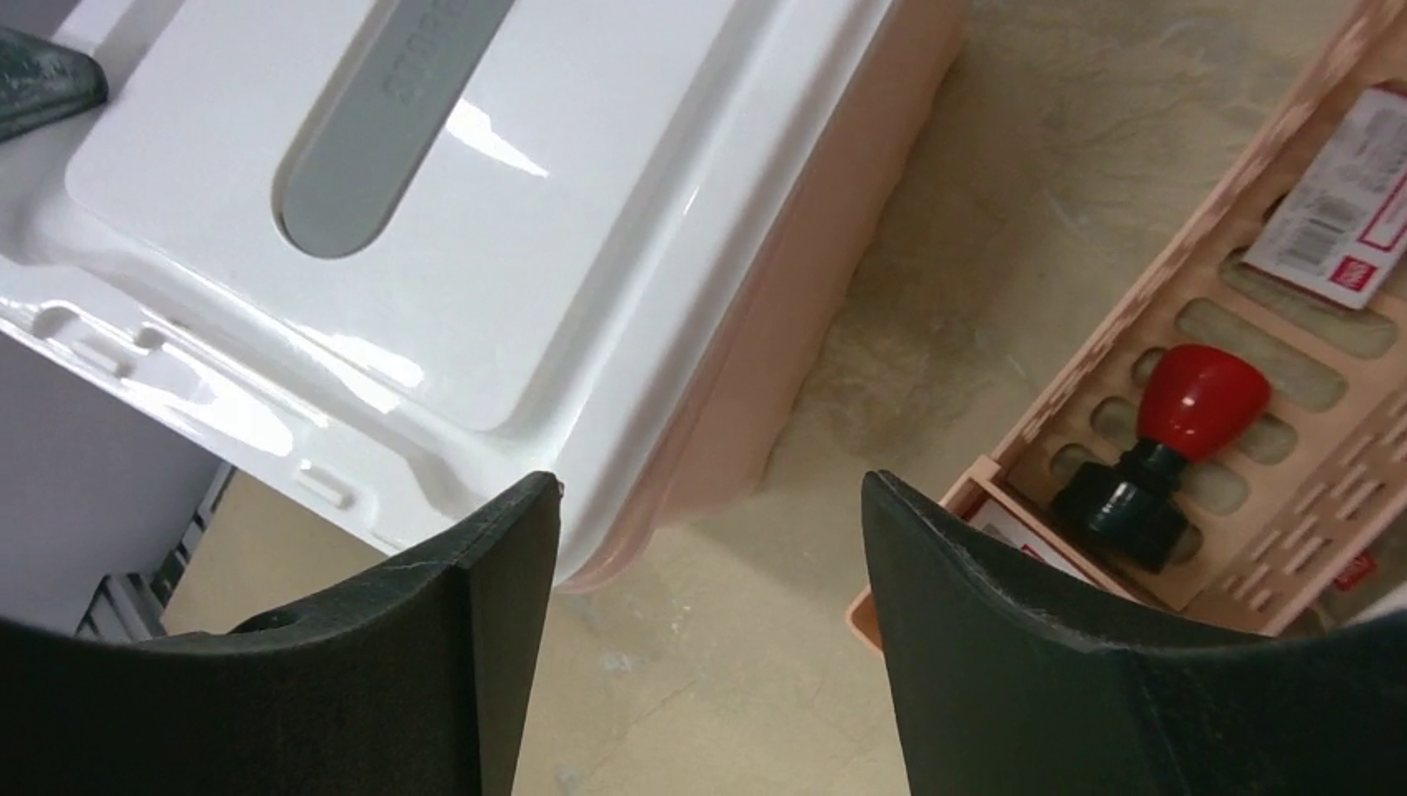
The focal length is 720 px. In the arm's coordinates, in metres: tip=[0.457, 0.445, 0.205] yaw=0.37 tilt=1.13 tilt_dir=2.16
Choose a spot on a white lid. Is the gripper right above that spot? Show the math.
White lid: at (457, 357)
Spot straight below the gripper: (891, 513)
Error right in the picture ≈ -0.075 m
Error up in the picture ≈ 0.036 m
Picture right, in the arm's axes = (cos(yaw), sin(yaw)) = (cos(0.37), sin(0.37)) = (0.932, 0.362)
Picture up, in the arm's axes = (-sin(yaw), cos(yaw)) = (-0.362, 0.932)
Move = error right × picture right + error up × picture up = -0.075 × (0.932, 0.362) + 0.036 × (-0.362, 0.932) = (-0.083, 0.006) m
Target = tip + move = (0.457, 0.445) + (-0.083, 0.006) = (0.374, 0.451) m
Length of the move = √((-0.083)² + 0.006²) = 0.083 m
Lined up (within 0.02 m)? 0.083 ≥ 0.02, so no
